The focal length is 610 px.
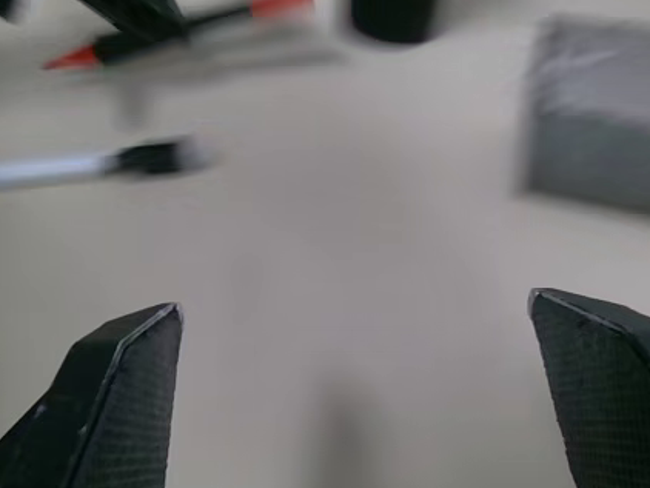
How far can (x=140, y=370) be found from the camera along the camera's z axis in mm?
77

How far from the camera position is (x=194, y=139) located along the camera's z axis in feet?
0.918

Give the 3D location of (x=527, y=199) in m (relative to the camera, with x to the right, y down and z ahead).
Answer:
(0.085, -0.019, 0.263)

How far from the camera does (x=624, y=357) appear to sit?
0.074 m

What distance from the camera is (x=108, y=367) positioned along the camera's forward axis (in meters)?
0.069

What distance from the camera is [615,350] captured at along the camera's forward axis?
0.077 meters

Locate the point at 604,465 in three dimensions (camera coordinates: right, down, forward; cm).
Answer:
(3.6, 2.8, 7.7)

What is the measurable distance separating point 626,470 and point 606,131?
202mm

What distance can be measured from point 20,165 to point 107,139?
0.042 meters

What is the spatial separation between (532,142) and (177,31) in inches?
6.89

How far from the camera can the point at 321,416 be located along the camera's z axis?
17.4 centimetres

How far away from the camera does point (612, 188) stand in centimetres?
25.7

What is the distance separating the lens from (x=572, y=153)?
0.828 ft

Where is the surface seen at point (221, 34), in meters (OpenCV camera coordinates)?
(-0.060, -0.121, 0.357)

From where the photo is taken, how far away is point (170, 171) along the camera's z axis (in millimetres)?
259
